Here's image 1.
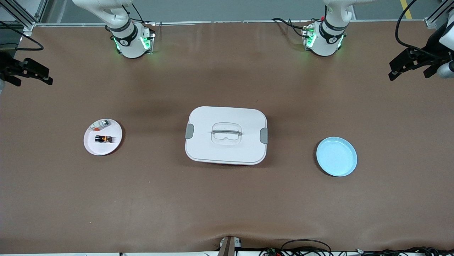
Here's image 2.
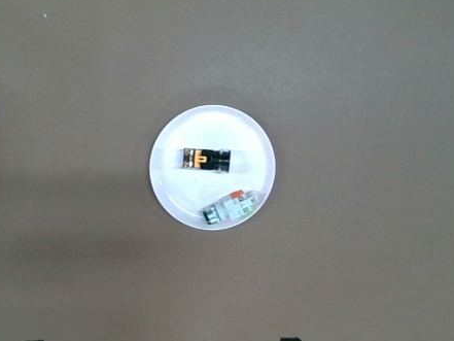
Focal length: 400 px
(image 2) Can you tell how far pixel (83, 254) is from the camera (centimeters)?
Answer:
Looks like 60.1 centimetres.
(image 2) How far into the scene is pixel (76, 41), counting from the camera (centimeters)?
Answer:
About 56.3 centimetres.
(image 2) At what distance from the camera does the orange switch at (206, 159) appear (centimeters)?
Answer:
56.9 centimetres or so.
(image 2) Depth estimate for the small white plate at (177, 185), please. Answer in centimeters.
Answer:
60.0 centimetres.
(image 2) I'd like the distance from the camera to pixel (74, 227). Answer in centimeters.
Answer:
It's roughly 59.5 centimetres from the lens.
